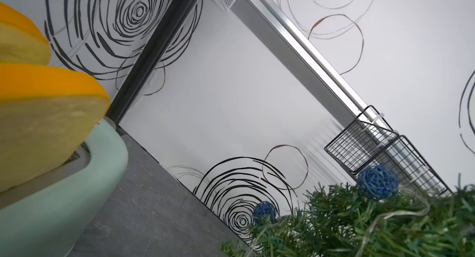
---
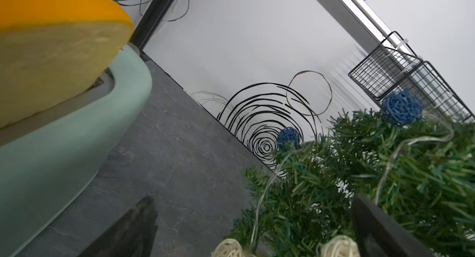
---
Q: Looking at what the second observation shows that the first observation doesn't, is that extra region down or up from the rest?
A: Down.
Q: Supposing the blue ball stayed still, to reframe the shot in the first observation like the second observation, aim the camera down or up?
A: Down.
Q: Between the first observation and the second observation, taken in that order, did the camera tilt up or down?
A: Down.
